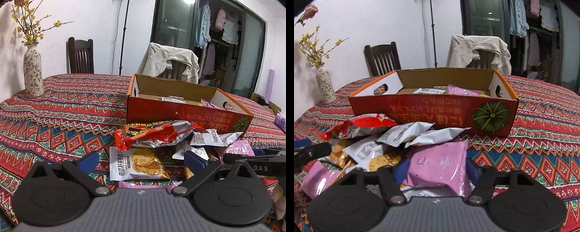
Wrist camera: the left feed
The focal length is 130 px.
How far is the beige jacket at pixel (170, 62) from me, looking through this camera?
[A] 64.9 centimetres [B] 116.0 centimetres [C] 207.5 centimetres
B
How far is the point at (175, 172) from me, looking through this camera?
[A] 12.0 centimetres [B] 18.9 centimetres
B
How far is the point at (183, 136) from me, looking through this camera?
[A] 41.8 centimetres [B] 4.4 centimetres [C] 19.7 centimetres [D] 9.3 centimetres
C
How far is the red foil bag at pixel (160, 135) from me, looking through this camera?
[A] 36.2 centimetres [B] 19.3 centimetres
B
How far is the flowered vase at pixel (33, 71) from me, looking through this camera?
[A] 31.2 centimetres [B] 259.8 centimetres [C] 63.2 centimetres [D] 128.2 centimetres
A
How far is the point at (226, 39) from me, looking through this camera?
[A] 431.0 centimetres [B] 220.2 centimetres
B
